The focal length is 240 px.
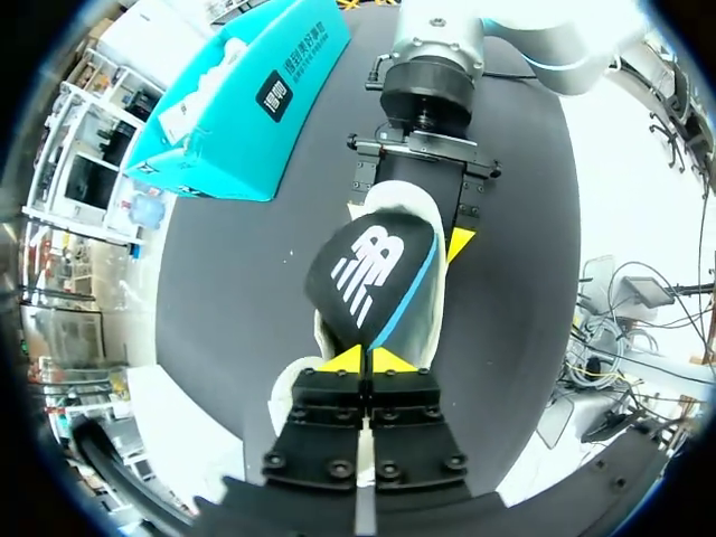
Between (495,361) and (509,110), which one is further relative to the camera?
(509,110)

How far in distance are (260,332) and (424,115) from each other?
30.2cm

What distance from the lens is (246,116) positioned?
0.20m

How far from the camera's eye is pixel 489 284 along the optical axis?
0.720 feet

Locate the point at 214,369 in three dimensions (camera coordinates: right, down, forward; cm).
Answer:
(-24.4, 17.4, 29.9)

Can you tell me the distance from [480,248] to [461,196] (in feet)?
0.22

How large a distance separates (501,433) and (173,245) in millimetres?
623

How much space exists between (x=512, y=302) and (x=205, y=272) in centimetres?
43.2

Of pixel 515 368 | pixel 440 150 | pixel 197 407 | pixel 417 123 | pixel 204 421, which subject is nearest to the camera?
pixel 417 123

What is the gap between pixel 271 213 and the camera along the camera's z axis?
0.30 m

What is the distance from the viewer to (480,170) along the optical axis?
17.7 centimetres

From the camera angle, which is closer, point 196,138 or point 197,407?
point 196,138

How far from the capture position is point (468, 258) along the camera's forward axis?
229mm

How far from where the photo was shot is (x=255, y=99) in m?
0.20

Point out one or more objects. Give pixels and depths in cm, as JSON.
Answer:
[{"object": "insole", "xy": [376, 270], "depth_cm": 12.3}]

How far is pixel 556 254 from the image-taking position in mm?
201

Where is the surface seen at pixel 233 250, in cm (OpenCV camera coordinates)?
(-19.2, -1.9, 31.0)

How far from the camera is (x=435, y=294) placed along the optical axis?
0.15 metres
